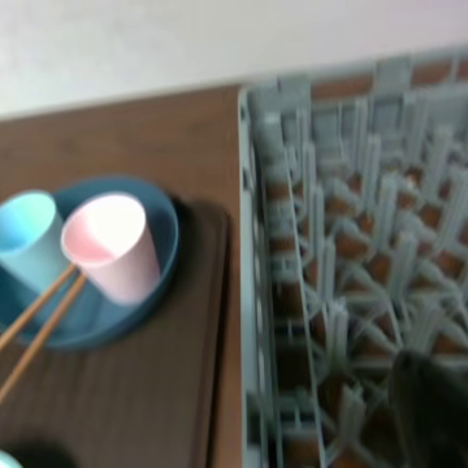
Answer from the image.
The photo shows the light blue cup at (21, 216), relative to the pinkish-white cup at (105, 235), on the left.
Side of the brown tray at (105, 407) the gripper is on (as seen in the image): right
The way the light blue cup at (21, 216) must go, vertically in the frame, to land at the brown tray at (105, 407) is down.
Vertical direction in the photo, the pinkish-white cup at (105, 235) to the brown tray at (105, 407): down.
